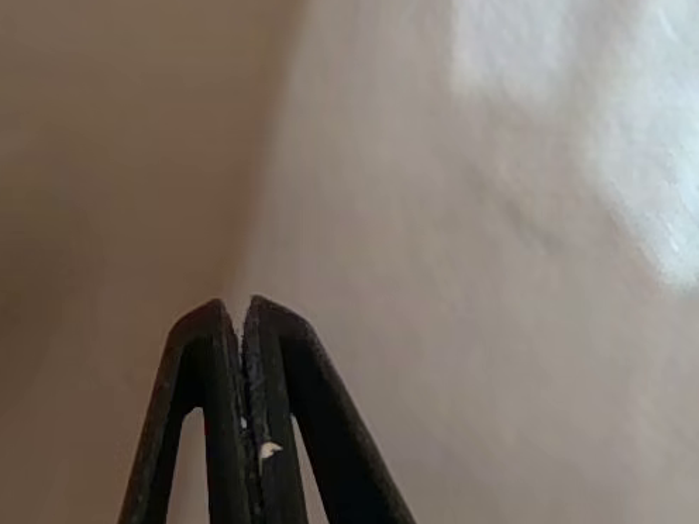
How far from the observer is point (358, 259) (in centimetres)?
17.4

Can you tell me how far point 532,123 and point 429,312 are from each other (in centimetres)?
3.7

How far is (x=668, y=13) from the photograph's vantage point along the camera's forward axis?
6.24 inches

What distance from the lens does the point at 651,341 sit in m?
0.165

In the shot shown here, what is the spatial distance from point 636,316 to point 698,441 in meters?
0.024

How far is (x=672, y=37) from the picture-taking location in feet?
0.521

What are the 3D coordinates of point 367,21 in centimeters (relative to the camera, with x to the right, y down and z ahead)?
(0.2, -4.2, 16.8)

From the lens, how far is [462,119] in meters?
0.167

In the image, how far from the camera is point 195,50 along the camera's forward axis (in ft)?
0.579

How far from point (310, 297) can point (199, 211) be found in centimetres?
2.9

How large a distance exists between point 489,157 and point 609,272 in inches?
1.10

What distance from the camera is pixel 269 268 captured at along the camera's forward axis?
17.9cm

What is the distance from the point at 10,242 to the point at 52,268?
11mm

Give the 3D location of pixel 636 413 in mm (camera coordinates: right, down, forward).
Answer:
(48, 27, 166)

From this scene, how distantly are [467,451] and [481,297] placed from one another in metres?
0.029

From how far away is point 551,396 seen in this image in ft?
0.555

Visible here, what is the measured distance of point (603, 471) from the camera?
169 mm

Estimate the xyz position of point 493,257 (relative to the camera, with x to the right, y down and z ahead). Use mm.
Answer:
(24, 0, 168)
